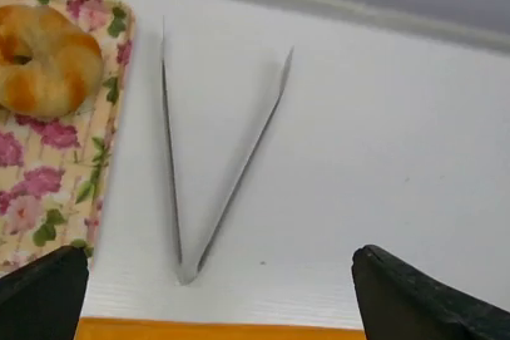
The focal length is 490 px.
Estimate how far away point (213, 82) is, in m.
0.523
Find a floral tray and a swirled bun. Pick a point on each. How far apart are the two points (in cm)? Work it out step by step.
Floral tray: pixel (18, 195), depth: about 44.2 cm
Swirled bun: pixel (38, 63), depth: about 42.9 cm
Difference across the image: about 11.8 cm
Depth difference = 44.2 - 42.9 = 1.3 cm
Distance = sqrt(difference across the image^2 + depth difference^2) = sqrt(11.8^2 + 1.3^2) = 11.9 cm
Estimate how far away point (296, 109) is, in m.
0.535
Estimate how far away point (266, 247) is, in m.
0.482
